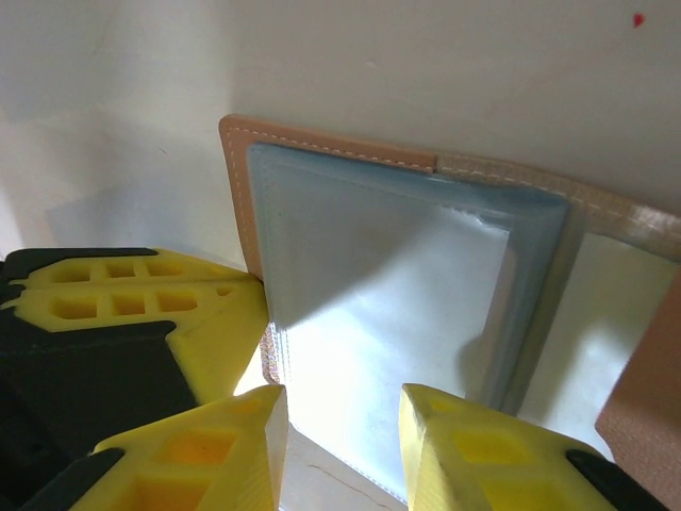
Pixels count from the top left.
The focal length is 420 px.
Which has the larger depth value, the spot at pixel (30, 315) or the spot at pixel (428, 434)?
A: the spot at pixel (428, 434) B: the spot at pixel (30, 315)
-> B
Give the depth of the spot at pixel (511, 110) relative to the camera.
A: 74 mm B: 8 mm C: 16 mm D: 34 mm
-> A
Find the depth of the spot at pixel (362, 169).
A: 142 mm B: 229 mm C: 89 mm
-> C
